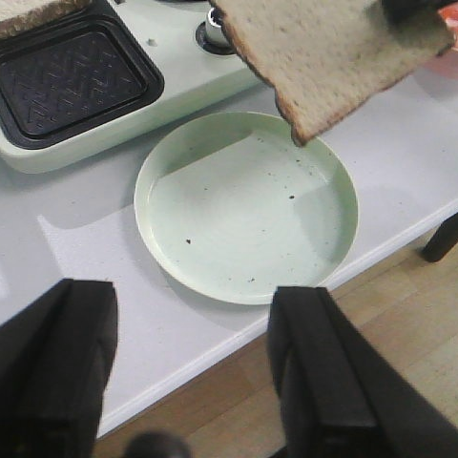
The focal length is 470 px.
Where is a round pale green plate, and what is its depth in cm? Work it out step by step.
Location: (247, 214)
Edge pixels: (135, 208), (357, 208)
Apparent size = 357 − 135 = 222 px
Physical size ≈ 18.3 cm
Depth = focal length × physical size ÷ apparent size = 470 × 18.3 ÷ 222 = 38.7 cm
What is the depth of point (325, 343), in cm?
9.0
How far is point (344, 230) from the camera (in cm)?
38.6
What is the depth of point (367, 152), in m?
0.440
